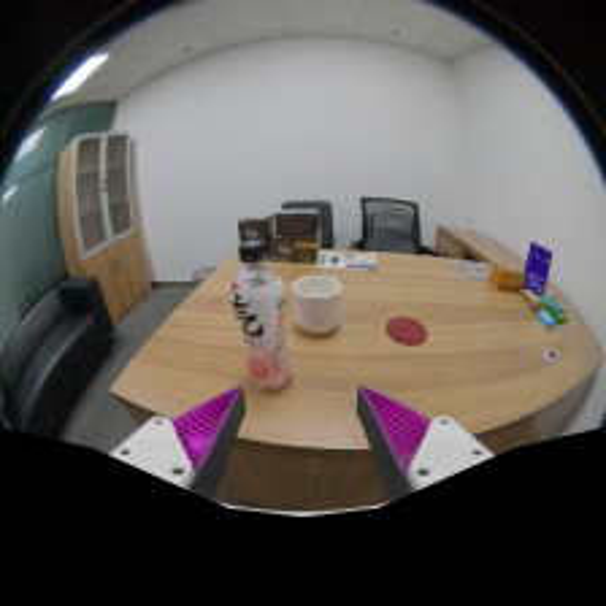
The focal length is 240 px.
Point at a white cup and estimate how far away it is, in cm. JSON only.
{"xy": [317, 298], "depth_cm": 39.0}
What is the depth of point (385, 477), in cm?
8.0
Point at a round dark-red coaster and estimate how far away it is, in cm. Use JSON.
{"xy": [407, 331], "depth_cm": 43.9}
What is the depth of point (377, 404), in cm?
12.8
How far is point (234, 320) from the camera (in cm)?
49.5
